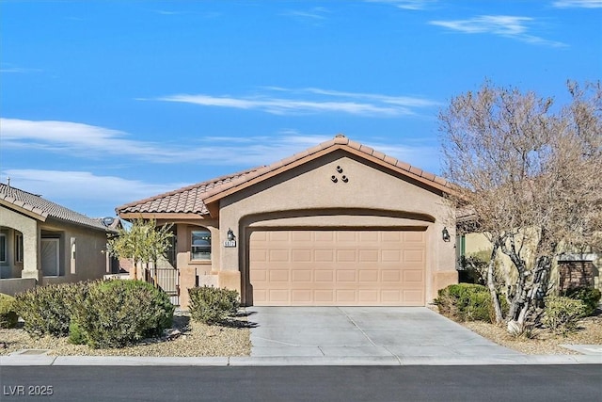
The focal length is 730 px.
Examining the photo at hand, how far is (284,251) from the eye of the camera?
20.7m

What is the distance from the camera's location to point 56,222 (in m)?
27.4

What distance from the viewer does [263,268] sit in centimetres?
2067

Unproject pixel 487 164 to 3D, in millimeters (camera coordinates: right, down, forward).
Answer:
(4238, -833, 16594)

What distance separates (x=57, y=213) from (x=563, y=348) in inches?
862

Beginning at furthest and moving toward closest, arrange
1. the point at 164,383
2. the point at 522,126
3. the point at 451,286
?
1. the point at 451,286
2. the point at 522,126
3. the point at 164,383

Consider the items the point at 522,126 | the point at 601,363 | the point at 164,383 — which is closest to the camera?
the point at 164,383

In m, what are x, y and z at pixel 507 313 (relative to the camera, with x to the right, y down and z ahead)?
(5.03, 2.75, 17.80)

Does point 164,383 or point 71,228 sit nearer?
point 164,383

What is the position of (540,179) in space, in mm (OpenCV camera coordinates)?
(5198, -470, 15875)

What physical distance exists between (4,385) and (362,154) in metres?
11.8

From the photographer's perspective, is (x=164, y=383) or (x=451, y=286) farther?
(x=451, y=286)

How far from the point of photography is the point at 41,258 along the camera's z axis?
1191 inches

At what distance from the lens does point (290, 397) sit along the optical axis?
10.4 metres

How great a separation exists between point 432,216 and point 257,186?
197 inches

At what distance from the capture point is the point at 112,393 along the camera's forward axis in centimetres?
1039

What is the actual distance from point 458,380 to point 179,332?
6.29 metres

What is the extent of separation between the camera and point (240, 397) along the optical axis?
10352 mm

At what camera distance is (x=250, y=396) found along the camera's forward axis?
10.4 meters

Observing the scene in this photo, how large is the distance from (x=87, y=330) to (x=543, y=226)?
32.0 ft

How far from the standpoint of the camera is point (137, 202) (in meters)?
22.0

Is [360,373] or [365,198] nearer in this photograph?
[360,373]

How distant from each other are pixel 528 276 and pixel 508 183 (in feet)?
11.1
